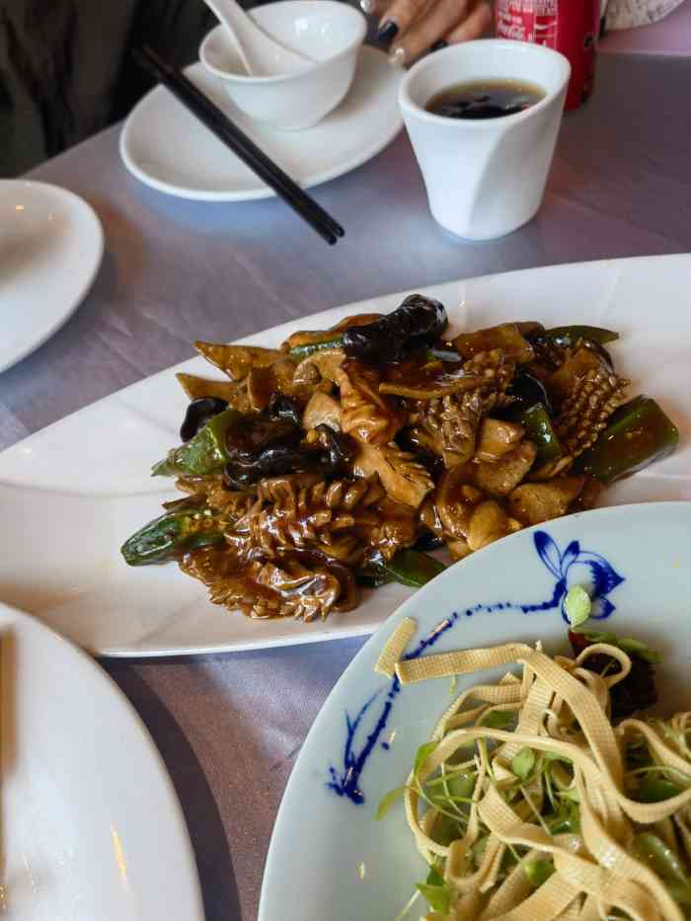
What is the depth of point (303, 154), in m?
0.43
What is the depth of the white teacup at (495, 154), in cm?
35.6
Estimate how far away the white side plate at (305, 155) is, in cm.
43.8
